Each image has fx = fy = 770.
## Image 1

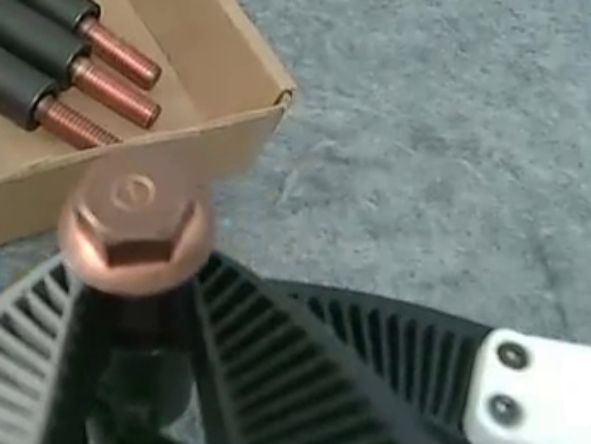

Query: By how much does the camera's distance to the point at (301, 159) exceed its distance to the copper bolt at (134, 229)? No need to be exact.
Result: roughly 210 millimetres
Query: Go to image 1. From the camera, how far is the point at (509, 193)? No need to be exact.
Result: roughly 352 millimetres
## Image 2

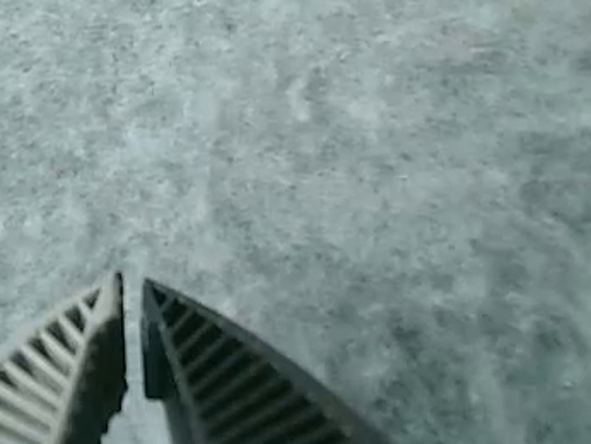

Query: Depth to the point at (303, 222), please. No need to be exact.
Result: roughly 166 millimetres
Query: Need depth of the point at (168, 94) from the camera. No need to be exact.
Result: roughly 180 millimetres
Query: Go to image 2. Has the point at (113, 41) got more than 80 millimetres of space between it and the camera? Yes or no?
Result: yes
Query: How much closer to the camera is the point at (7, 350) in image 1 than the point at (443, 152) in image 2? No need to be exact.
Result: 72 millimetres
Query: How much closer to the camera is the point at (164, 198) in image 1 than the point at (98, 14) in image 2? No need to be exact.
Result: 76 millimetres
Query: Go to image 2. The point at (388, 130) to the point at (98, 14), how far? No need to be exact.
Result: roughly 79 millimetres
